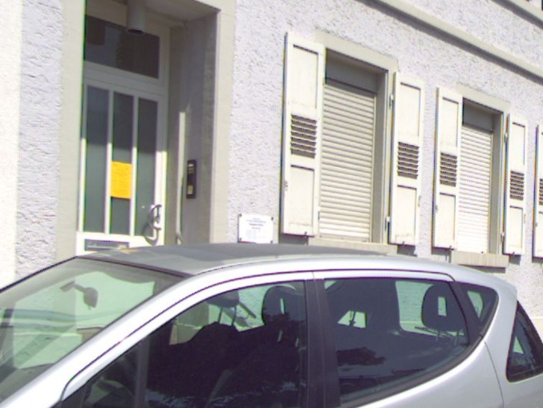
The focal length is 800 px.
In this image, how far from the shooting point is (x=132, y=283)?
2.81m

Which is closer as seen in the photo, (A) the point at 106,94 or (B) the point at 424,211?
(A) the point at 106,94

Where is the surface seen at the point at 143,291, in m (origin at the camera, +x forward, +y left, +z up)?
(2.76, 0.42, -0.29)

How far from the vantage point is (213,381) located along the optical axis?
371 centimetres

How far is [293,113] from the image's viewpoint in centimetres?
790

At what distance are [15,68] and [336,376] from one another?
10.7 ft

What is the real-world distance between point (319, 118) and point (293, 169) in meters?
0.64

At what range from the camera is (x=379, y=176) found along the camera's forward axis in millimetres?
8988

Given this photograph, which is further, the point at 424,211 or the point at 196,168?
the point at 424,211

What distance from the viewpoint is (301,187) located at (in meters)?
7.95

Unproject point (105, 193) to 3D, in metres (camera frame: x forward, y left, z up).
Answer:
(7.18, 1.40, 0.07)

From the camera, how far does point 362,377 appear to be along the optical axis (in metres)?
4.06

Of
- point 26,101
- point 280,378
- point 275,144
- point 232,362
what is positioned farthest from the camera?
point 275,144

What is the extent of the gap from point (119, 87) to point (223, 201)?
1311 millimetres

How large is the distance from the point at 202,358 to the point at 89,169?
3623 mm

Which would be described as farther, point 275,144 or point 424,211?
point 424,211

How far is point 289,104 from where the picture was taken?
25.8 ft

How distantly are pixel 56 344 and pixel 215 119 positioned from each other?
4671mm

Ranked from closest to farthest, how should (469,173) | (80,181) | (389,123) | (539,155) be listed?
(80,181), (389,123), (469,173), (539,155)

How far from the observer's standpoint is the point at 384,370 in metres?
3.95

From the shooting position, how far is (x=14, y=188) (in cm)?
600

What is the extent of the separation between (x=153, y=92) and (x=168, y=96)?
15 cm

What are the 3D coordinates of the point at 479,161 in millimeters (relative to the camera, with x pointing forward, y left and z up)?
(10579, -2803, 565)
